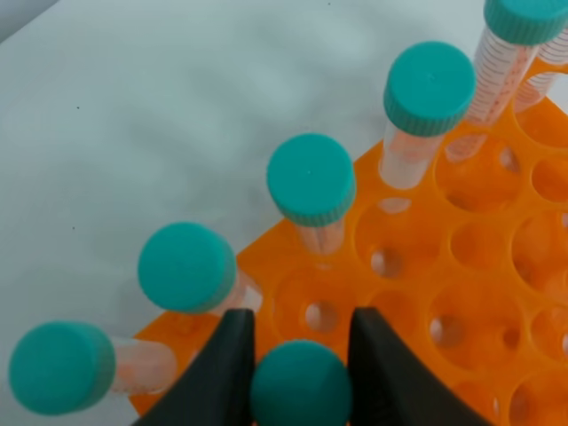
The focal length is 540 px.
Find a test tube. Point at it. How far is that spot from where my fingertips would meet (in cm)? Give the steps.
Where the fingertips would meet: at (303, 347), depth ≈ 12.4 cm
Test tube: at (299, 389), depth ≈ 9.6 cm
Forward = object depth − fingertip depth = 9.6 − 12.4 = -2.8 cm
Right of the fingertips ≈ -0.2 cm
Down from the fingertips ≈ 0.0 cm
Straight-line distance = √(forward² + right² + down²) = √((-2.8)² + (-0.2)² + 0.0²) = 2.8 cm
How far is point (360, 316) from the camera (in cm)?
11.0
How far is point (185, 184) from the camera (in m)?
0.25
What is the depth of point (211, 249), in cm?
12.3
